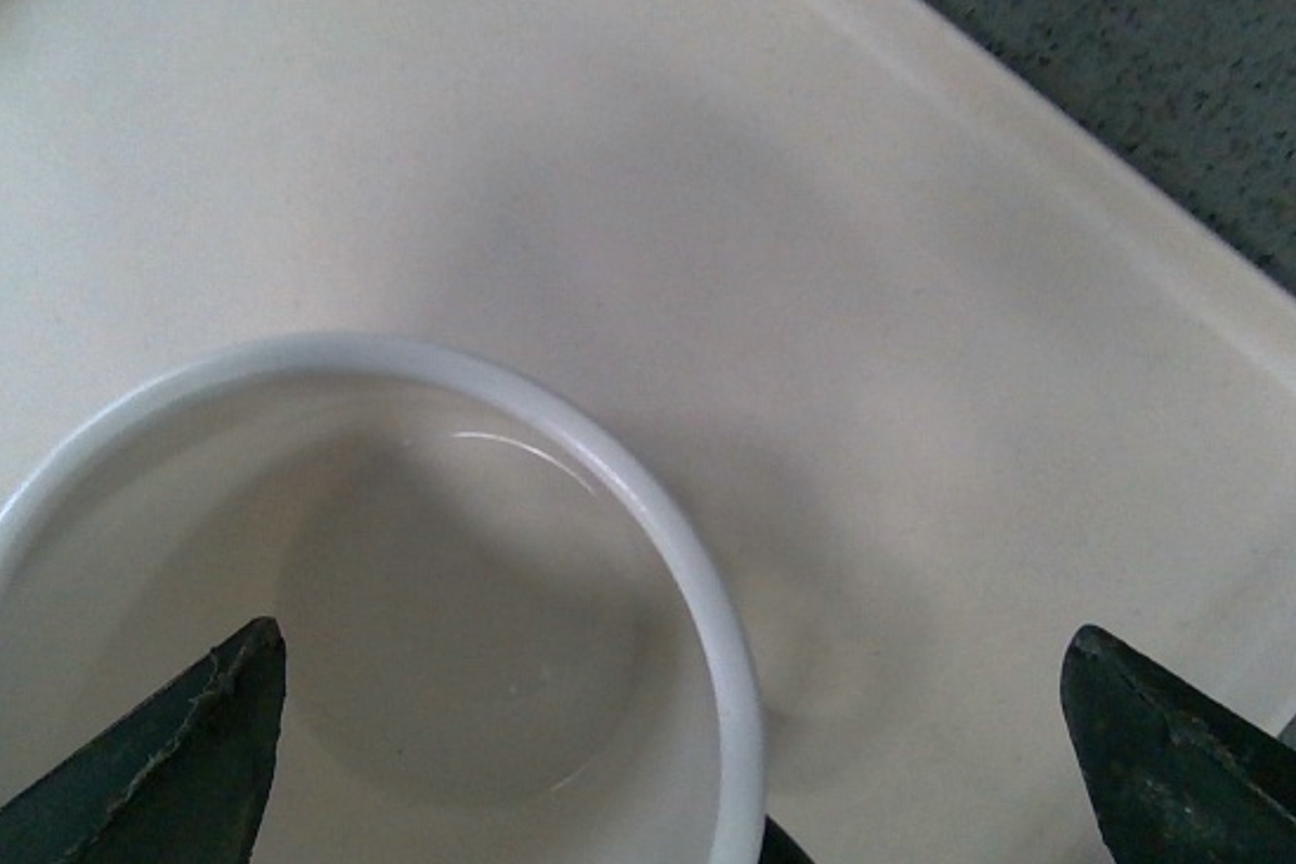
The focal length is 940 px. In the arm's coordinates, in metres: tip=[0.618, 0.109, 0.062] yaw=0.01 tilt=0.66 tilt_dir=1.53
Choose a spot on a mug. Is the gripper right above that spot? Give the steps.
Mug: pixel (515, 806)
Going straight down, the gripper lands at: (669, 649)
Error right in the picture ≈ -0.019 m
Error up in the picture ≈ -0.039 m
Picture right, in the arm's axes = (cos(yaw), sin(yaw)) = (cos(0.01), sin(0.01)) = (1.000, 0.010)
Picture up, in the arm's axes = (-sin(yaw), cos(yaw)) = (-0.010, 1.000)
Move = error right · picture right + error up · picture up = -0.019 · (1.000, 0.010) + (-0.039) · (-0.010, 1.000) = (-0.019, -0.039) m
Target = tip + move = (0.618, 0.109) + (-0.019, -0.039) = (0.599, 0.070) m
Distance to move = √((-0.019)² + (-0.039)²) = 0.043 m
Lined up (within 0.02 m)? 0.043 ≥ 0.02, so no
